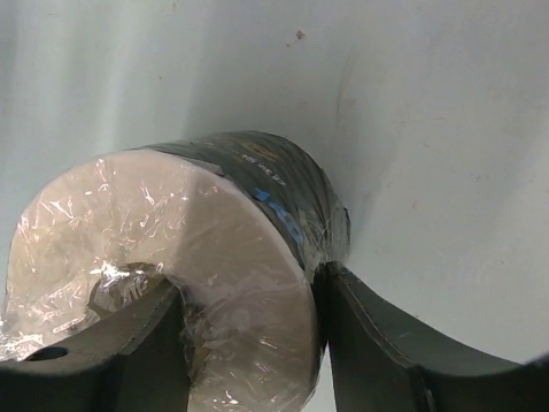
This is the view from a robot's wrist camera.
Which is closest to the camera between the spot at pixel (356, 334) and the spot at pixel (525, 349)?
the spot at pixel (356, 334)
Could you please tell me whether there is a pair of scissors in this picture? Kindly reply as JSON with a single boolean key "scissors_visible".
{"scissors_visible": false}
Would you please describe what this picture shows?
A dark gripper is at a roll wrapped in clear plastic, with a dark printed side and a pale end, against a light grey surface with a few small specks.
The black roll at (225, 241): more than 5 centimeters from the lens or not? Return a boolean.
true
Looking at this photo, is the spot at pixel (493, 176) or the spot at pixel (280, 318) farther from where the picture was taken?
The spot at pixel (493, 176) is deeper.
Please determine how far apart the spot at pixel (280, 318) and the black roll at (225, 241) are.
Roughly 2.5 centimeters in a straight line.
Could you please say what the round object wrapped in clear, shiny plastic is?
A plastic-wrapped roll
